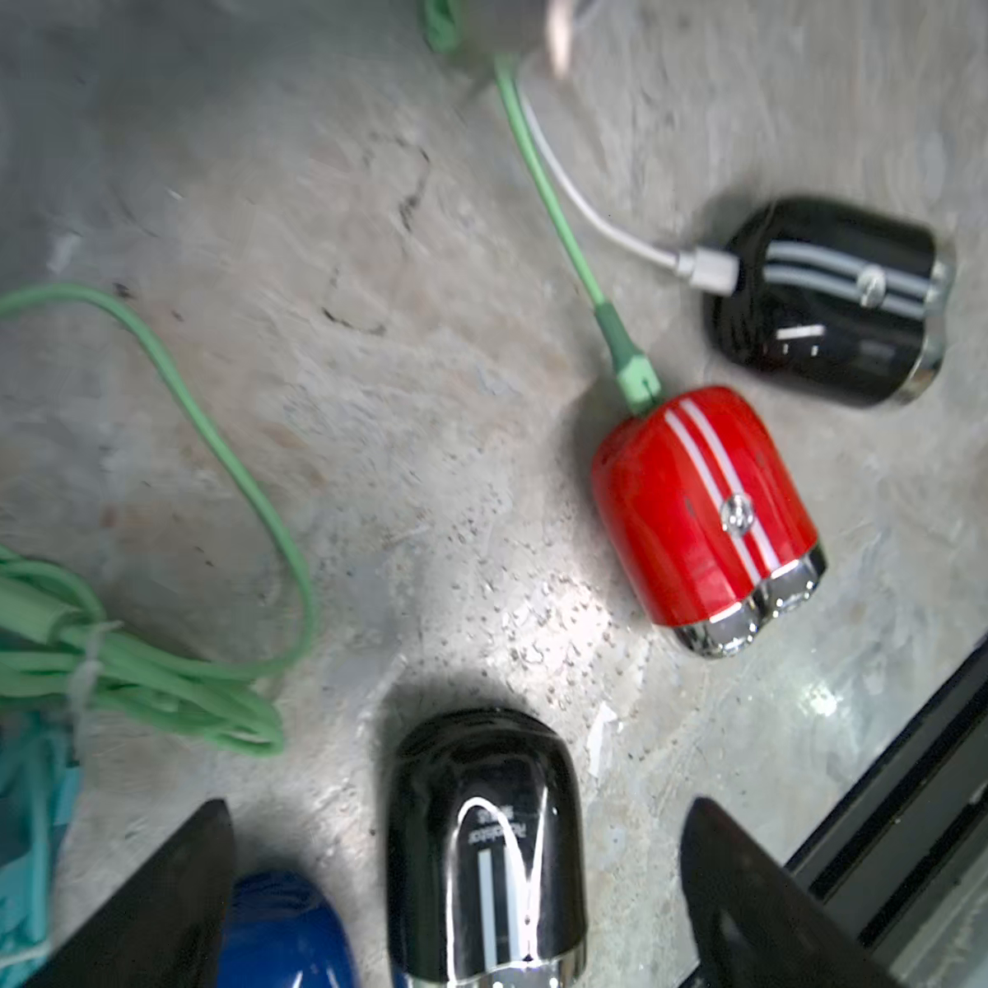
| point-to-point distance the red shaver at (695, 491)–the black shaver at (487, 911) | 0.116 metres |
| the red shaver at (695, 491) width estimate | 0.053 metres |
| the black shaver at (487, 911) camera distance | 0.140 metres |
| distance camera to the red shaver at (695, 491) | 0.154 metres |
